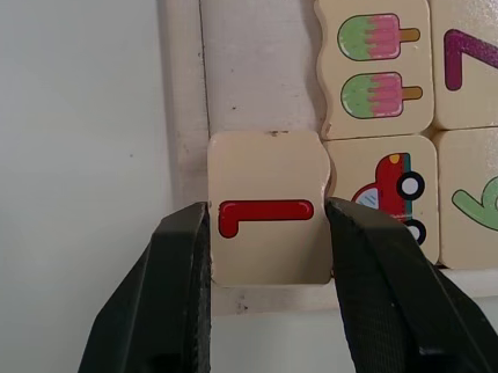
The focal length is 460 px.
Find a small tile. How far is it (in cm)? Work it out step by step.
Pixel: (492, 167)
Edges: (490, 128), (496, 266)
Size in the image = √((496 - 490)² + (266 - 128)²) = 138 px
True size ≈ 3.6 cm
Distance = focal length × true size / size in the image = 460 × 3.6 / 138 = 12.0 cm
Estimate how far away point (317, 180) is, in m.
0.10
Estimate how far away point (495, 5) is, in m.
0.11
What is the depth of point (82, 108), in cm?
11.5
